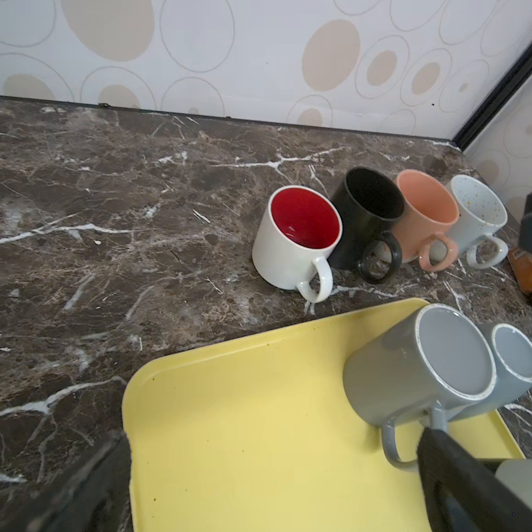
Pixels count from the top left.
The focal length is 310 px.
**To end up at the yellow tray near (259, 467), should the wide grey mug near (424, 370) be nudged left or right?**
left

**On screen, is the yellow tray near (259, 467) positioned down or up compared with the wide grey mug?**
down

